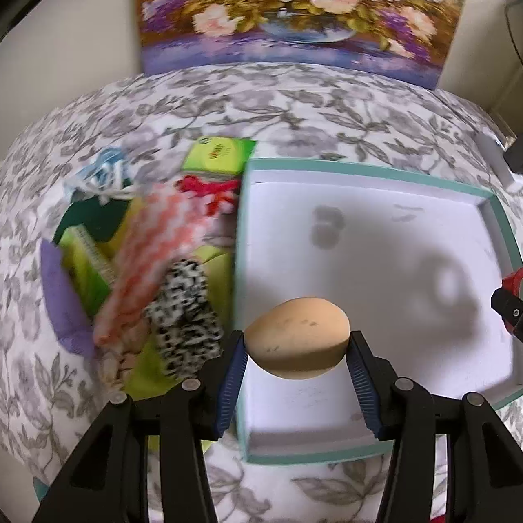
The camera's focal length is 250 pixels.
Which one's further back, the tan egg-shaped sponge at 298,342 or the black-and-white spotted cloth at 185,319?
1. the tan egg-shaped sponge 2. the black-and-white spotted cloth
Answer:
2. the black-and-white spotted cloth
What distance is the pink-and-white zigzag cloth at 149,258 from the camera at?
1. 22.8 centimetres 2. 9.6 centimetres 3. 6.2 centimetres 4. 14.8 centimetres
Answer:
4. 14.8 centimetres
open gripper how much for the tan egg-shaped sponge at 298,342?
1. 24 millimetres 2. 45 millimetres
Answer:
2. 45 millimetres
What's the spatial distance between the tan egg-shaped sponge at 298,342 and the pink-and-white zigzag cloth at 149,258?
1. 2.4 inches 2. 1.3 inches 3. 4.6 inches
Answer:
3. 4.6 inches
